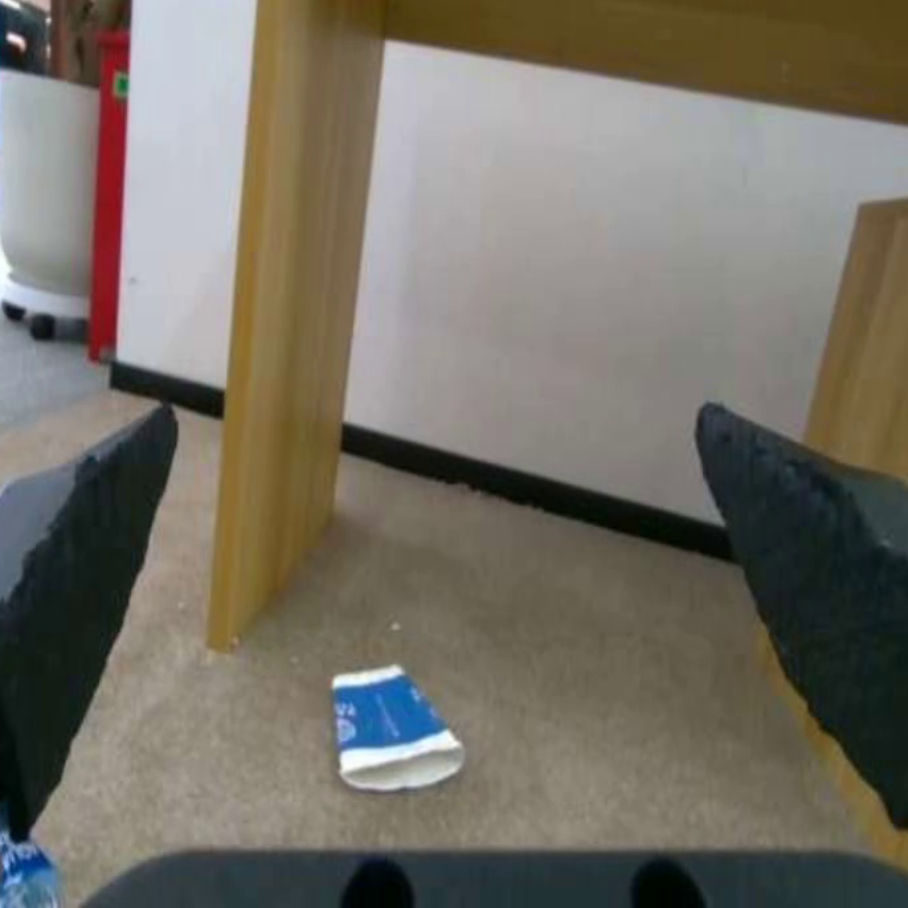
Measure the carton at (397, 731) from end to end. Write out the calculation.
Actual size ~ 11.3 cm
Edges: (391, 666), (404, 788)
Apparent size = sqrt((404 - 391)**2 + (788 - 666)**2) = 123 px
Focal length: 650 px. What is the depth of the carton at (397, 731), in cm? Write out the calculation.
Depth = focal length * actual size / apparent size = 650 * 11.3 / 123 = 59.7 cm
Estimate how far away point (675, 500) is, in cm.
118.1
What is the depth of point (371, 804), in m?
0.555
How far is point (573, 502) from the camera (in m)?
1.211
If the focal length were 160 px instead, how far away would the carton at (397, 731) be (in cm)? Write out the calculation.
Depth = focal length * actual size / apparent size = 160 * 11.3 / 123 = 14.7 cm
